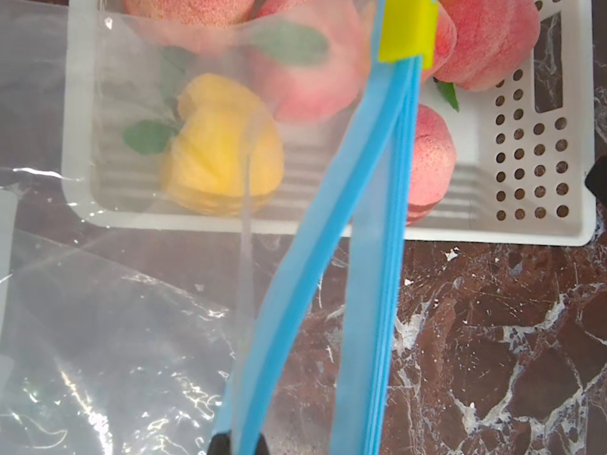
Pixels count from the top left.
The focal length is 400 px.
[request] Camera-to-surface at (486, 274) range? Answer in mm.
[reply] Maybe 386 millimeters.
[request] Which is the more faraway one, the surface at (576, 432) or the surface at (68, 352)?
[reply] The surface at (576, 432) is the farther one.
[request] Checking: how far is the surface at (498, 386) from my camera right now? Answer in mm.
[reply] 387 millimeters from the camera.
